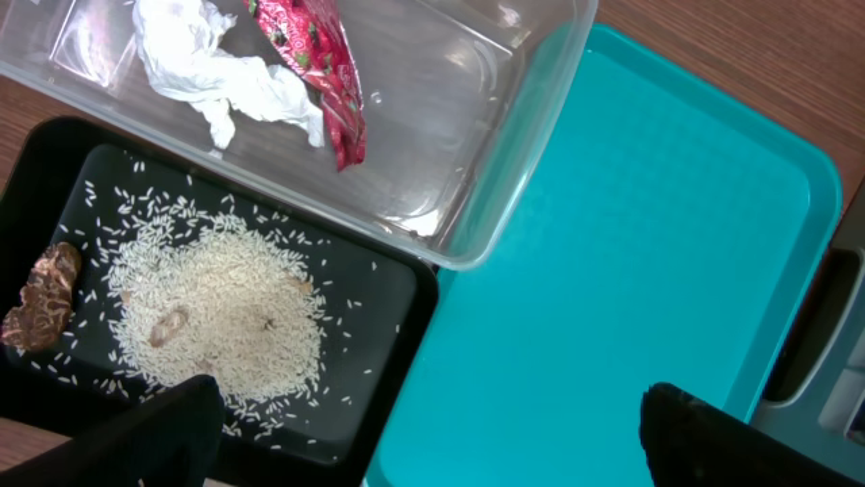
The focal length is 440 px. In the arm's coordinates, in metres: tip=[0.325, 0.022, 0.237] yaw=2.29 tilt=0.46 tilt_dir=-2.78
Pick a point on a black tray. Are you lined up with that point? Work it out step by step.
Black tray: at (68, 156)
Going straight down, the gripper lands at: (379, 279)
Error right in the picture ≈ -0.205 m
Error up in the picture ≈ 0.084 m
Picture right, in the arm's axes = (cos(yaw), sin(yaw)) = (cos(2.29), sin(2.29)) = (-0.659, 0.752)
Picture up, in the arm's axes = (-sin(yaw), cos(yaw)) = (-0.752, -0.659)
Move = error right × picture right + error up × picture up = -0.205 × (-0.659, 0.752) + 0.084 × (-0.752, -0.659) = (0.072, -0.210) m
Goal = tip + move = (0.325, 0.022) + (0.072, -0.210) = (0.397, -0.188) m
Length of the move = √(0.072² + (-0.210)²) = 0.222 m
Lined up (within 0.02 m)? 0.222 ≥ 0.02, so no
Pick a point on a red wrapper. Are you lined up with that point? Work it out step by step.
Red wrapper: at (299, 22)
Going straight down, the gripper lands at: (379, 279)
Error right in the picture ≈ -0.054 m
Error up in the picture ≈ 0.170 m
Picture right, in the arm's axes = (cos(yaw), sin(yaw)) = (cos(2.29), sin(2.29)) = (-0.659, 0.752)
Picture up, in the arm's axes = (-sin(yaw), cos(yaw)) = (-0.752, -0.659)
Move = error right × picture right + error up × picture up = -0.054 × (-0.659, 0.752) + 0.170 × (-0.752, -0.659) = (-0.092, -0.153) m
Goal = tip + move = (0.325, 0.022) + (-0.092, -0.153) = (0.233, -0.131) m
Length of the move = √((-0.092)² + (-0.153)²) = 0.179 m
Lined up (within 0.02 m)? 0.179 ≥ 0.02, so no
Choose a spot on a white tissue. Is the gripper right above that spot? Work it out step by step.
White tissue: at (214, 80)
Going straight down, the gripper lands at: (379, 279)
Error right in the picture ≈ -0.105 m
Error up in the picture ≈ 0.129 m
Picture right, in the arm's axes = (cos(yaw), sin(yaw)) = (cos(2.29), sin(2.29)) = (-0.659, 0.752)
Picture up, in the arm's axes = (-sin(yaw), cos(yaw)) = (-0.752, -0.659)
Move = error right × picture right + error up × picture up = -0.105 × (-0.659, 0.752) + 0.129 × (-0.752, -0.659) = (-0.028, -0.164) m
Goal = tip + move = (0.325, 0.022) + (-0.028, -0.164) = (0.297, -0.142) m
Length of the move = √((-0.028)² + (-0.164)²) = 0.166 m
Lined up (within 0.02 m)? 0.166 ≥ 0.02, so no
